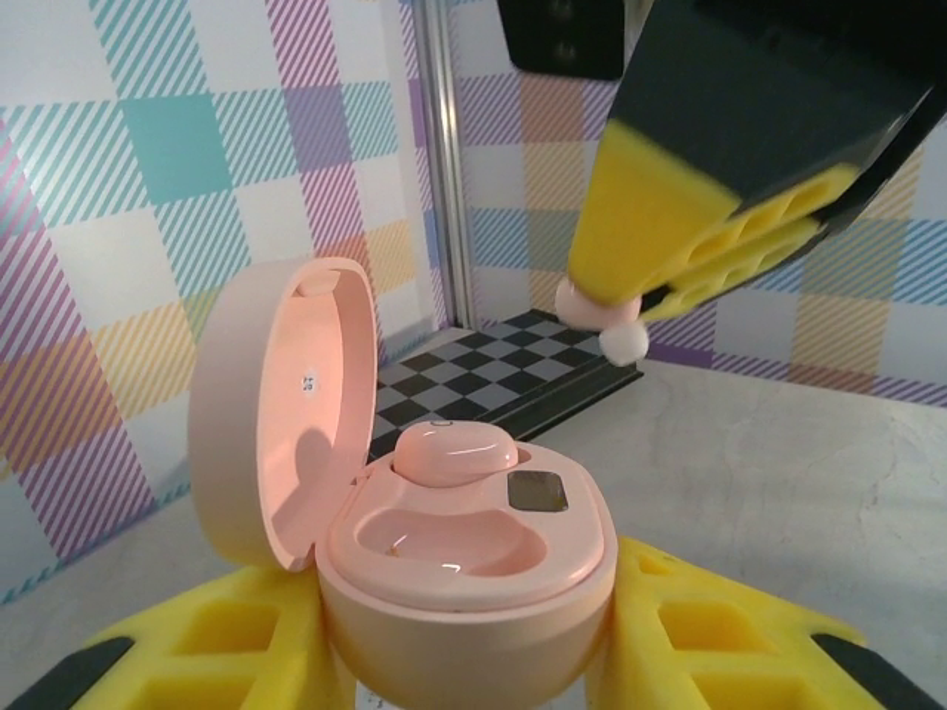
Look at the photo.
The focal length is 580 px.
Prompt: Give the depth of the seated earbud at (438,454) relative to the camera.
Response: 3.4 in

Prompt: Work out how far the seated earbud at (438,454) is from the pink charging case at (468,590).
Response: 1.2 in

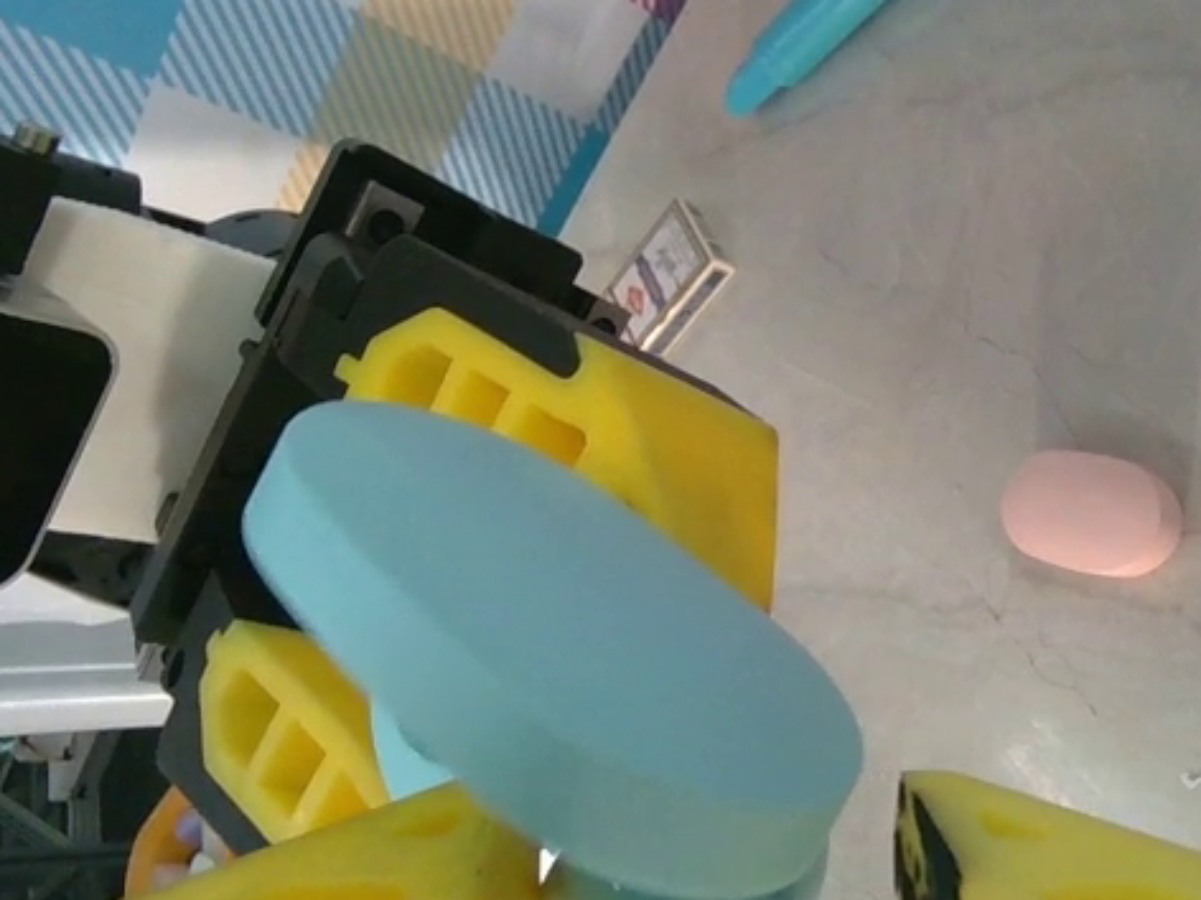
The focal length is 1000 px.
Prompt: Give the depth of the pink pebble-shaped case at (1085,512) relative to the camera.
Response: 13.4 in

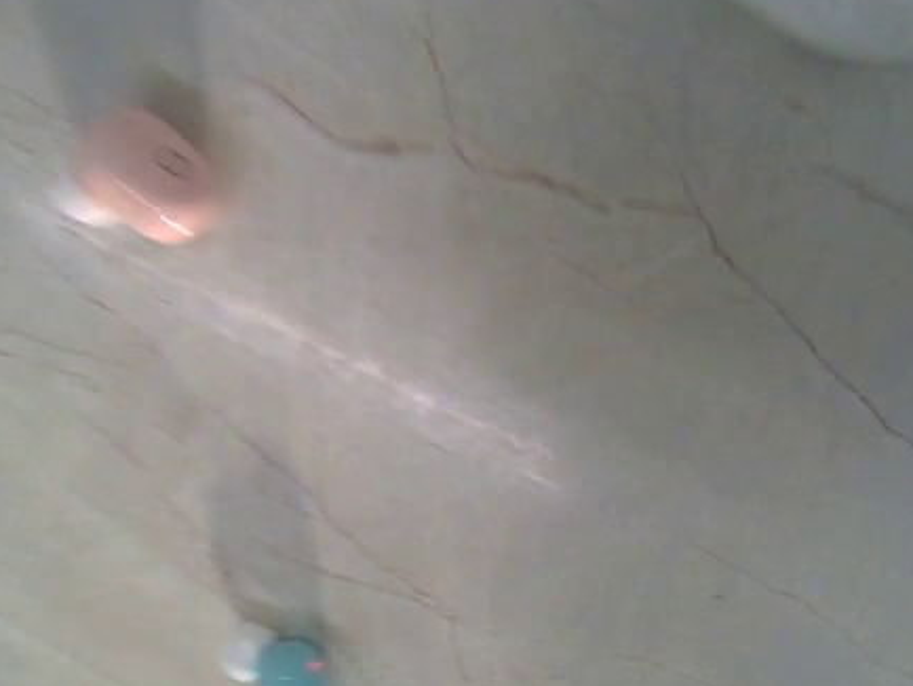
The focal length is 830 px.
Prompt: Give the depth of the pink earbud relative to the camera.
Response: 4.9 in

